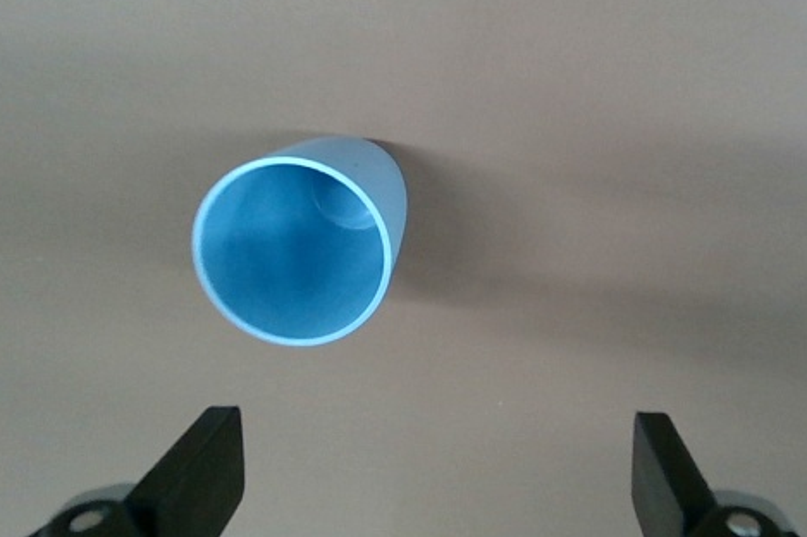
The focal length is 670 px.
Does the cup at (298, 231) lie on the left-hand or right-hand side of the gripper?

Left, as far as I can tell.

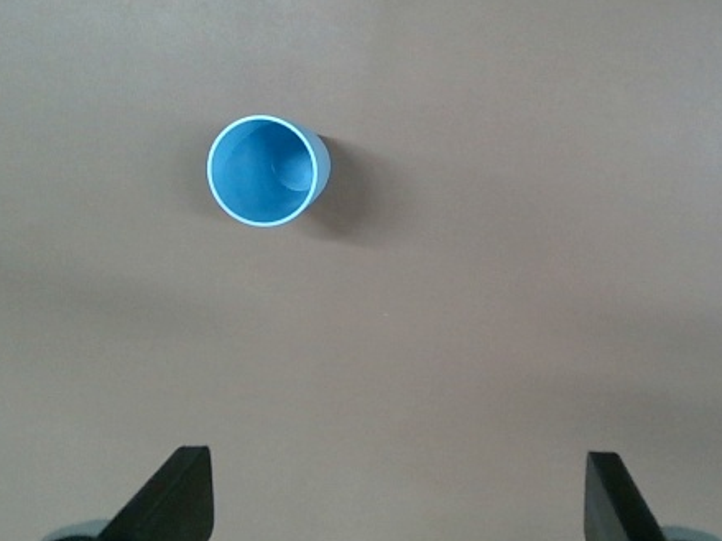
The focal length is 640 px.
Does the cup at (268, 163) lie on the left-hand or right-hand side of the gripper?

Left, as far as I can tell.

